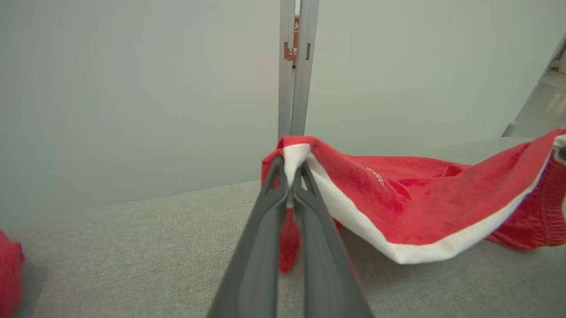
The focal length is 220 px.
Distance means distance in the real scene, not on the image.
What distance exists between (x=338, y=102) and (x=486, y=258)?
437 millimetres

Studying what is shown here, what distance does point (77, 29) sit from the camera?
343mm

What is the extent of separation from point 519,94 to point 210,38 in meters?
1.087

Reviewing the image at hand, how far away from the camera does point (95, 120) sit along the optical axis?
16.60 inches

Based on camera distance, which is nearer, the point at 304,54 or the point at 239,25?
the point at 239,25

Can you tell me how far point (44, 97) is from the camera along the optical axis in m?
0.375

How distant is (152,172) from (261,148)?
0.879 ft

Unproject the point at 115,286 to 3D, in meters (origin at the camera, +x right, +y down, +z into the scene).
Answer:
(-0.131, 0.107, 0.162)

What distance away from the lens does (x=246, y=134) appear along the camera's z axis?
0.536 metres

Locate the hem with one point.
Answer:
[411, 252]

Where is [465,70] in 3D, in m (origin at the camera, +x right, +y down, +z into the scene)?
(0.549, -0.245, 0.630)

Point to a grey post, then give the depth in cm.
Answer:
(293, 66), 48.5 cm

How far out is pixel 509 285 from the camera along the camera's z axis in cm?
17.2

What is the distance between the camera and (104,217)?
22.9 centimetres

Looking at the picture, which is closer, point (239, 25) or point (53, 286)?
point (53, 286)

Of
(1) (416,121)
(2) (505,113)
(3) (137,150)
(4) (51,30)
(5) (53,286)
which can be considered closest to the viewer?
(5) (53,286)

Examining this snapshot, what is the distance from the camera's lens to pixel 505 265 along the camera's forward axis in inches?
7.45

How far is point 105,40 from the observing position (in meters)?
0.363

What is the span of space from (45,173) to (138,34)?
371 millimetres
